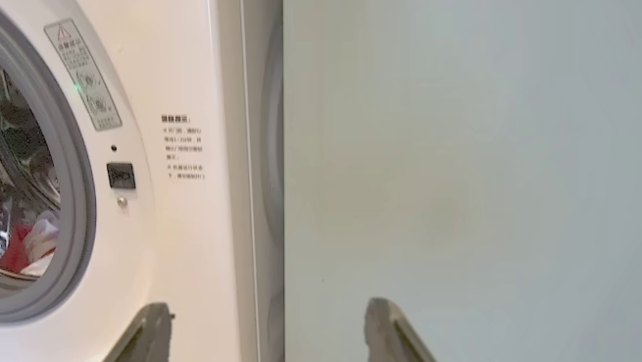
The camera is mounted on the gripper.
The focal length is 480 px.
Query: With the point at column 567, row 34 as zero, what's the depth of the point at column 615, row 333, in meters? Number only.
Result: 0.059
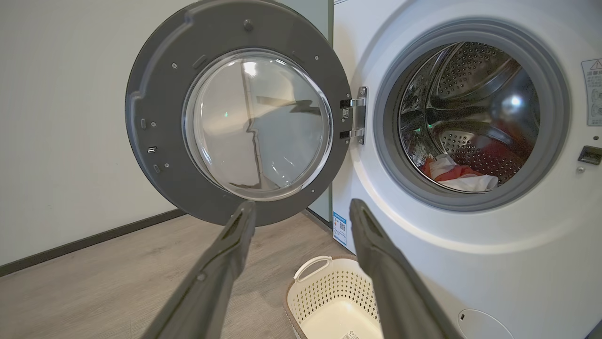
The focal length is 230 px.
Query: With the washing machine at column 471, row 263 as zero, what's the depth of the white basket at column 311, row 291, in meters? Number only.
Result: 0.122
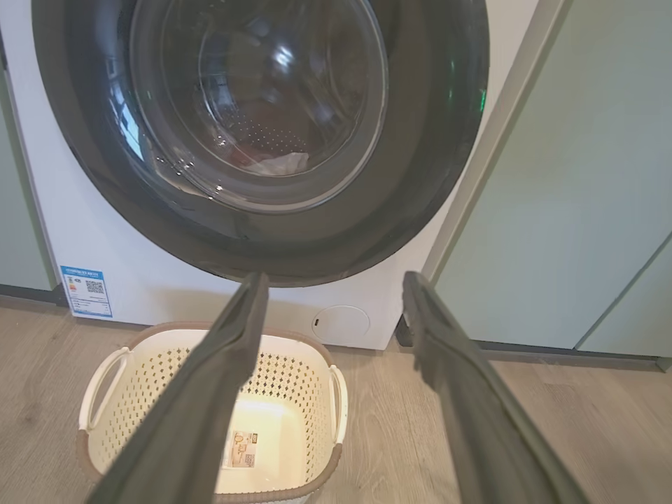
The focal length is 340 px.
Query: With the door at column 437, row 139 as zero, what's the depth of the clothes at column 272, row 165, in meters? Number only.
Result: 0.099
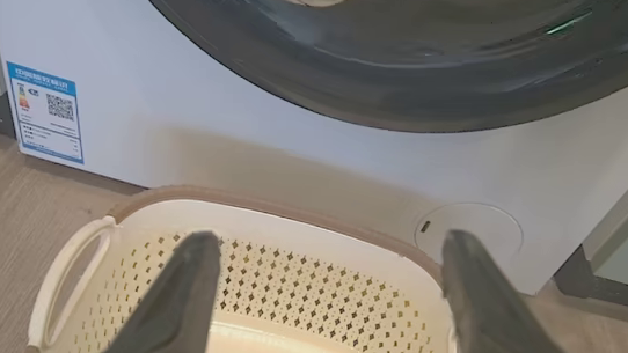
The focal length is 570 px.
Query: With the washing machine door at column 420, row 78 as zero, what's the depth of the blue energy sticker at column 46, row 112, in meters? Number only.
Result: 0.166
